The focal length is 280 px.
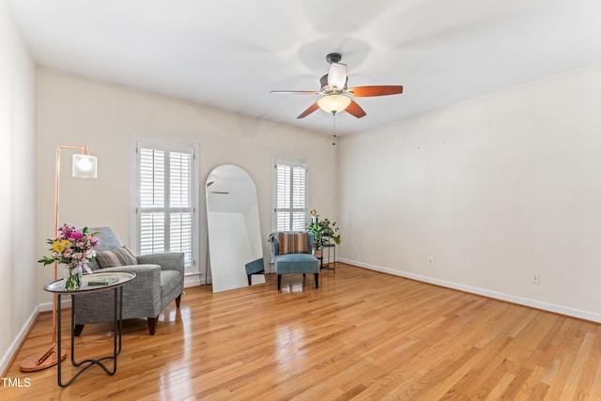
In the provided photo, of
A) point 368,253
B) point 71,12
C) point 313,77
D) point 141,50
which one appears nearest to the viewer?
point 71,12

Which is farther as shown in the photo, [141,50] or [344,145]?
[344,145]

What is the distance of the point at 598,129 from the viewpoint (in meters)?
3.02

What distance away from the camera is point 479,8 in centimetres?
220

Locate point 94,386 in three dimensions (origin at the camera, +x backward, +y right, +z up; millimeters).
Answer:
(-1892, -1383, -1247)

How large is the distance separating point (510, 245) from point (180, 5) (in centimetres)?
444

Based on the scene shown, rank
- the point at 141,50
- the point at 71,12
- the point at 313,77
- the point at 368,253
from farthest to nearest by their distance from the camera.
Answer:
the point at 368,253, the point at 313,77, the point at 141,50, the point at 71,12

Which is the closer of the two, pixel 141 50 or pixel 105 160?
pixel 141 50

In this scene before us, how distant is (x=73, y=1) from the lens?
2.16 m

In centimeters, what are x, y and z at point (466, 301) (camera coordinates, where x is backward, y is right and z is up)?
(-366, 215, -132)

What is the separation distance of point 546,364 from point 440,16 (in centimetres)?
289

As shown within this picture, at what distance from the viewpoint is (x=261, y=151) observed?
16.4 feet

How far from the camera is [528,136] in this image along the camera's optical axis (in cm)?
351

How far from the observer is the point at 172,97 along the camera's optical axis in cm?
404

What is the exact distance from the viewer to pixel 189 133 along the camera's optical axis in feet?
13.9

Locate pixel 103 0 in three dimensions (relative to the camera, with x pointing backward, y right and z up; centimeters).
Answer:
(-215, -150, 152)

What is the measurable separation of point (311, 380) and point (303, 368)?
16cm

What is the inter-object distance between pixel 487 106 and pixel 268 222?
3753mm

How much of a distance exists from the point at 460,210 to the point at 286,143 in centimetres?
312

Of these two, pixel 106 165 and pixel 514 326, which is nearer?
pixel 514 326

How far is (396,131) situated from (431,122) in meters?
0.63

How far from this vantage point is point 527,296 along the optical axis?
3494mm

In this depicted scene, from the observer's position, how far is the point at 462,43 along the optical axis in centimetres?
267
